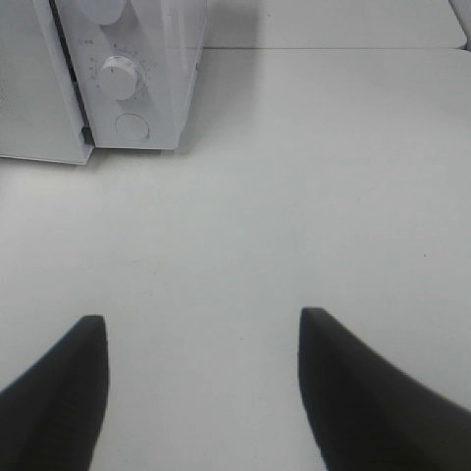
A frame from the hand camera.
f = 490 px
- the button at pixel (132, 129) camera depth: 20 in.
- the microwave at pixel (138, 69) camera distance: 18 in.
